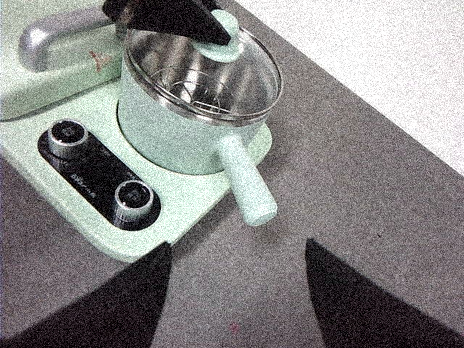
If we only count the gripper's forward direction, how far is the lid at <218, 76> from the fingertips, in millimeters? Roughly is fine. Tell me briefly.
Something like 280 mm.
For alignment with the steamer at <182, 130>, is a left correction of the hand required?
Yep.
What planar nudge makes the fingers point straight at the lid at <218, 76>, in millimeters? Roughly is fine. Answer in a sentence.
It needs 22 mm left and 40 mm up.
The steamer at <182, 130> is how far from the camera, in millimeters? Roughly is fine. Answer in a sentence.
The camera is 293 mm from the steamer at <182, 130>.
